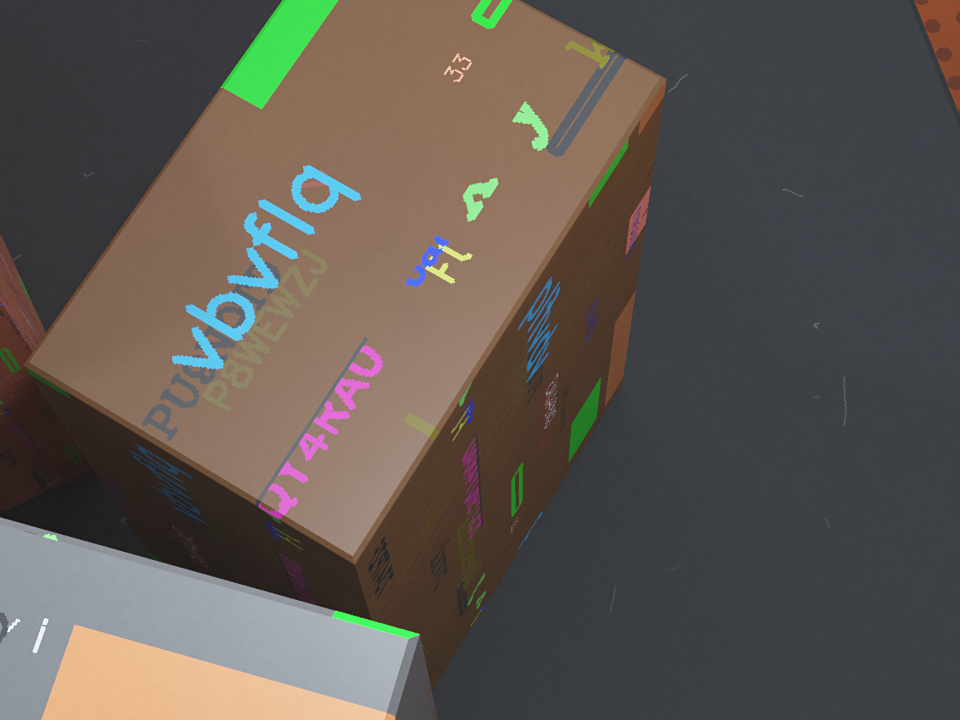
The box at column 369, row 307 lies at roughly 34.1 centimetres from the camera.
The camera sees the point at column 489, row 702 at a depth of 48.2 centimetres.
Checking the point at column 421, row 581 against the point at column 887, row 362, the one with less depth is the point at column 421, row 581.
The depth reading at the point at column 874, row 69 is 53.0 centimetres.
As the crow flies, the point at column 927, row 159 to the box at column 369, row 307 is 22.4 centimetres.
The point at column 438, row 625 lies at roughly 43.9 centimetres from the camera.
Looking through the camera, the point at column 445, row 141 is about 35.0 centimetres away.
